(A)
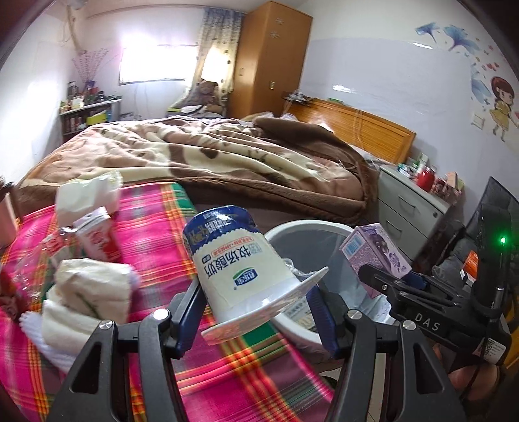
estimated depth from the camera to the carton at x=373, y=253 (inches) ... 7
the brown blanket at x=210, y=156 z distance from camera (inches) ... 27
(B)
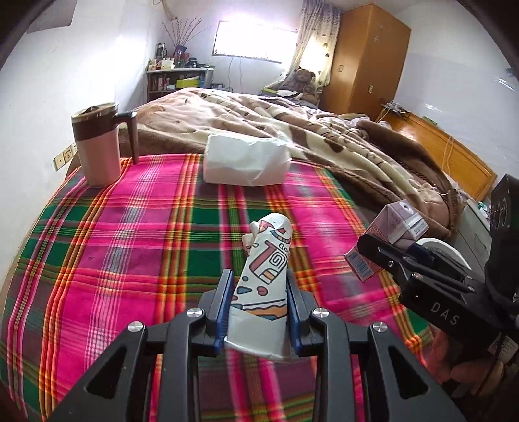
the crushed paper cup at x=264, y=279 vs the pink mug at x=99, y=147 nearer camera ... crushed paper cup
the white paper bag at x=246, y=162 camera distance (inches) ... 12
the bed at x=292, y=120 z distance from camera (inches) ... 33
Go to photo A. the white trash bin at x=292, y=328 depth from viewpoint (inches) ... 8
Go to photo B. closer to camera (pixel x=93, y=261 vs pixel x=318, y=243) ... pixel x=93, y=261
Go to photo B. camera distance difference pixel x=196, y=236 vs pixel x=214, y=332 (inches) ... 6
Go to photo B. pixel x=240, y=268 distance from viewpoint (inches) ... 8
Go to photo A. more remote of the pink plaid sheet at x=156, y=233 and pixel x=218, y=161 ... pixel x=218, y=161
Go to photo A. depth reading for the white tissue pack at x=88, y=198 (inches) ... 10
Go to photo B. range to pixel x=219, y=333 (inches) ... 3
